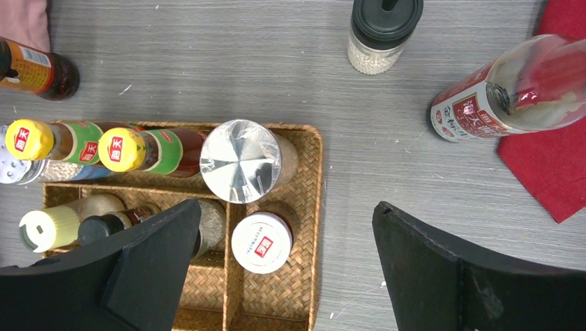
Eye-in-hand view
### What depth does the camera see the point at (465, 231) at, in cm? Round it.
37 cm

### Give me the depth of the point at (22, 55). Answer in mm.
355 mm

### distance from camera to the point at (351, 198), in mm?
387 mm

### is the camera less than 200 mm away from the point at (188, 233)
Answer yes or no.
Yes

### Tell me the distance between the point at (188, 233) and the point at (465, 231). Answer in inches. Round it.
14 in

